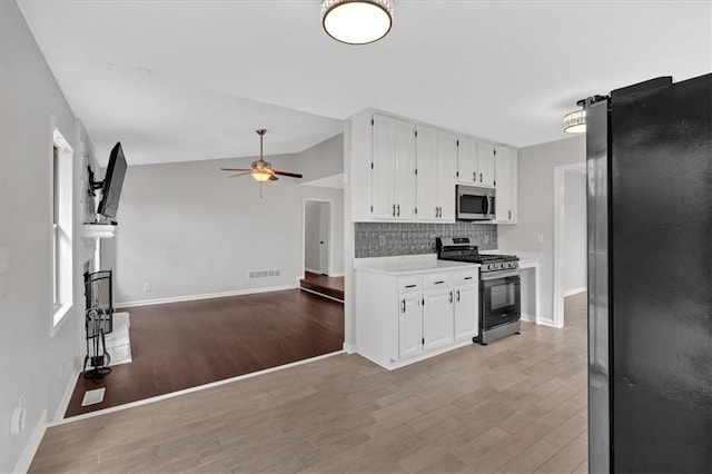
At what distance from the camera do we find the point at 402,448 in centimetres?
206

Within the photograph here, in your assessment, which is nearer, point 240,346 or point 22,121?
point 22,121

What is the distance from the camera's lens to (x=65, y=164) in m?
2.99

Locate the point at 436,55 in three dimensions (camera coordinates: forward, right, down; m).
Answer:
(2.33, 0.55, -1.23)

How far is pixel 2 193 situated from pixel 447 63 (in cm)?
266

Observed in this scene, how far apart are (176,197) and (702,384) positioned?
7.11 m

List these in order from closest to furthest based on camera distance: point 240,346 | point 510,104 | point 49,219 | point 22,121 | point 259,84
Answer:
1. point 22,121
2. point 49,219
3. point 259,84
4. point 510,104
5. point 240,346

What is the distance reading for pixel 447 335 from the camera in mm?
3598

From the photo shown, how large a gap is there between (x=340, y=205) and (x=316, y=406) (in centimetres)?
622

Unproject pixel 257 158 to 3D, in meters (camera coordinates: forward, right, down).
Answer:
(7.18, -2.05, -1.64)

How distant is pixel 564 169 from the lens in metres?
4.60

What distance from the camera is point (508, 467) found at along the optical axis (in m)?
1.89

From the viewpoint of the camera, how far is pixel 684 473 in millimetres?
707

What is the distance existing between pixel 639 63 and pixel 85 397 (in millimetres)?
4867

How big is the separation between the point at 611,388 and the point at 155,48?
2829 millimetres

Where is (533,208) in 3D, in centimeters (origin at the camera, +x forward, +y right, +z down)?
(489, 252, -40)

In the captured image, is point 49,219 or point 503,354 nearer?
point 49,219

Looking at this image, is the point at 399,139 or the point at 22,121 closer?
the point at 22,121

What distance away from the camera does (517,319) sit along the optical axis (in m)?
4.27

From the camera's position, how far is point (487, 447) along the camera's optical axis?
6.78 feet

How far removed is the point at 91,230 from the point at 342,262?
5.72 m

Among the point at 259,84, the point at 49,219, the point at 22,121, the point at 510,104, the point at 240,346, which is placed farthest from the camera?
the point at 240,346

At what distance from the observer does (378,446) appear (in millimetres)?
2080
